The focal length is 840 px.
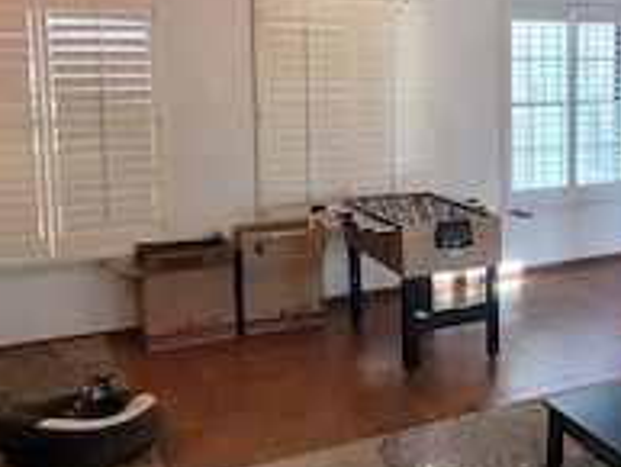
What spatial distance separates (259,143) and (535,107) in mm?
2277

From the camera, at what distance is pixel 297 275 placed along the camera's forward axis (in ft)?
19.8

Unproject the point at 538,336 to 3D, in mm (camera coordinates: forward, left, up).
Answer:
(5482, -1510, -693)

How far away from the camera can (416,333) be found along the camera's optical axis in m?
5.07

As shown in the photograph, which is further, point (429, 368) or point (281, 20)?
point (281, 20)

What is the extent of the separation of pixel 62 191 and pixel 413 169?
2.34 meters

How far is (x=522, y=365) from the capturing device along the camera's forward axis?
16.5ft

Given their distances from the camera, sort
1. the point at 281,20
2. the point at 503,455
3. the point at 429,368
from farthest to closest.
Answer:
the point at 281,20 > the point at 429,368 > the point at 503,455

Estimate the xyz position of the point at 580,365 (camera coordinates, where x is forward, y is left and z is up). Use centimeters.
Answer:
(493, -162, -81)

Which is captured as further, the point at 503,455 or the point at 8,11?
the point at 8,11

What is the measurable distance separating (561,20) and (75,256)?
3.98 m

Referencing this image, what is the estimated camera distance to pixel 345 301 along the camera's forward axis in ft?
21.5

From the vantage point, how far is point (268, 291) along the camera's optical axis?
6.00 meters

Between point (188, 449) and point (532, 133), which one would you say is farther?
point (532, 133)

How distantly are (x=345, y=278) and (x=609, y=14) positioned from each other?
315 centimetres

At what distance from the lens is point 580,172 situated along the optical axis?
7009 mm

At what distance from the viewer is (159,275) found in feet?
19.1

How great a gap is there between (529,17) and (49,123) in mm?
3514

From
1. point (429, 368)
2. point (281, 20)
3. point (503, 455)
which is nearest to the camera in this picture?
point (503, 455)

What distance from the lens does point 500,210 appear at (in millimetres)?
6853

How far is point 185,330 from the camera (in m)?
5.91

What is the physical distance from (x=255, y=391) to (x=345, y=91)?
7.64 ft

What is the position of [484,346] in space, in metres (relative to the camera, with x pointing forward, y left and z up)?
(5.40, -1.12, -0.73)
